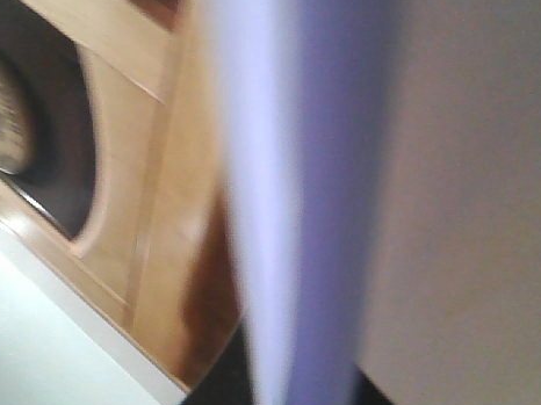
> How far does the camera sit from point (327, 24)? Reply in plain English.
Point (327, 24) is at a depth of 3.9 inches.
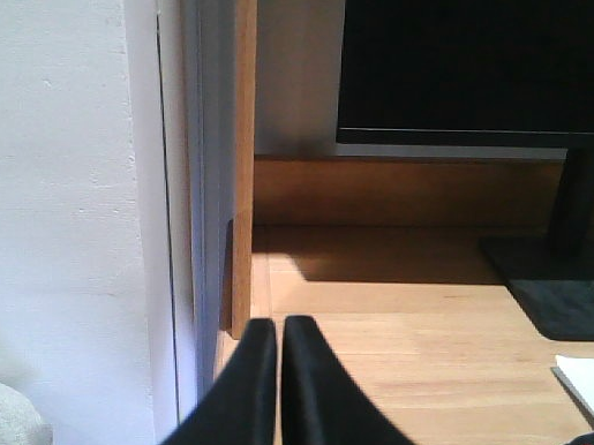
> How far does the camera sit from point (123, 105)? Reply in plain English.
Point (123, 105) is at a depth of 15.4 inches.
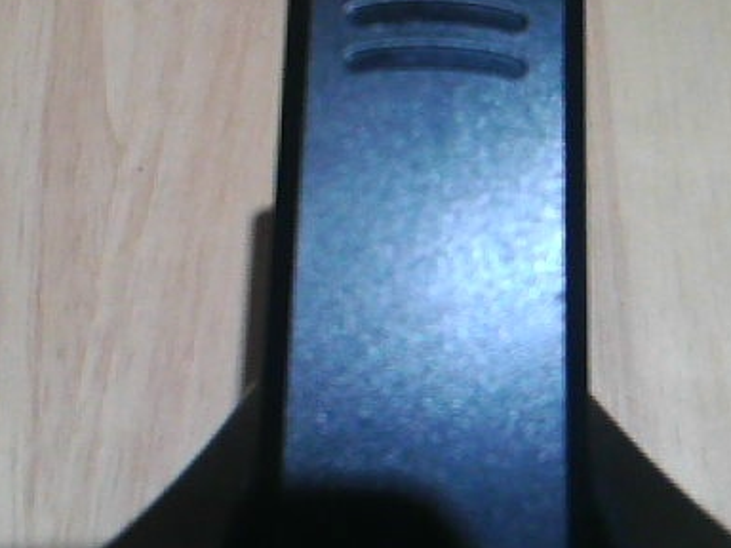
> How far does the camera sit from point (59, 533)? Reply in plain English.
Point (59, 533) is at a depth of 6.4 inches.
